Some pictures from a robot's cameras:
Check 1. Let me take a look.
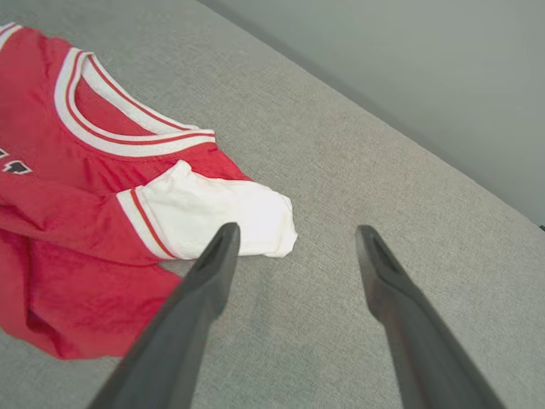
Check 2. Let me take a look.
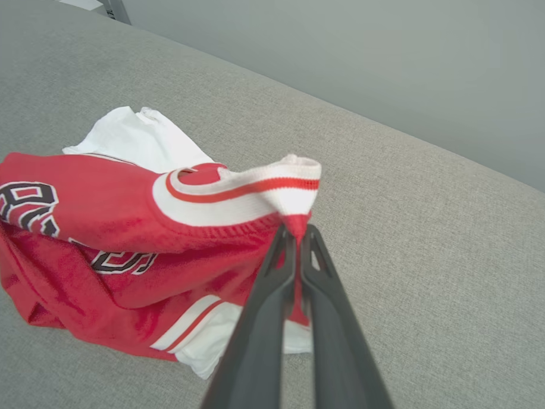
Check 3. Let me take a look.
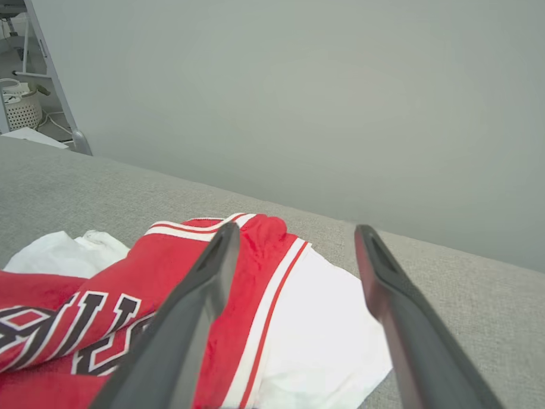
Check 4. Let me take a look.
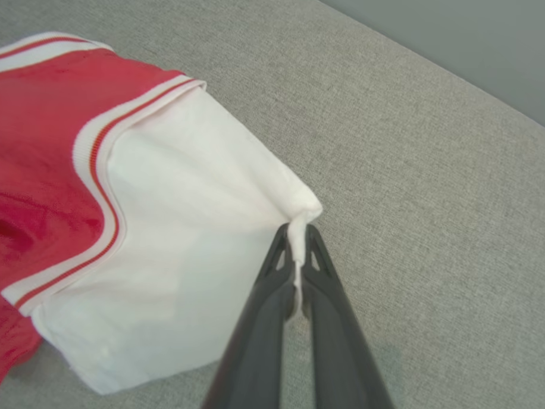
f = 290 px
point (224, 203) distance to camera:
134 mm.
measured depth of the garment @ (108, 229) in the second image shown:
164 mm.
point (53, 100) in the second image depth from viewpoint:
365 mm.
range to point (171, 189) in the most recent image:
133 mm.
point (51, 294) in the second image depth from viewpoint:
197 mm.
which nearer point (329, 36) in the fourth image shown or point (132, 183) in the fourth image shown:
Point (132, 183) in the fourth image shown.
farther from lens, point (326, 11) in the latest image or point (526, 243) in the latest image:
Point (326, 11) in the latest image.
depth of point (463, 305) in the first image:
288 mm.
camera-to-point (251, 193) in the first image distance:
255 mm.
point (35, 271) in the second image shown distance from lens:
199 mm.
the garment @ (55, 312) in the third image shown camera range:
168 mm.
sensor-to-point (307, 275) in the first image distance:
269 mm.
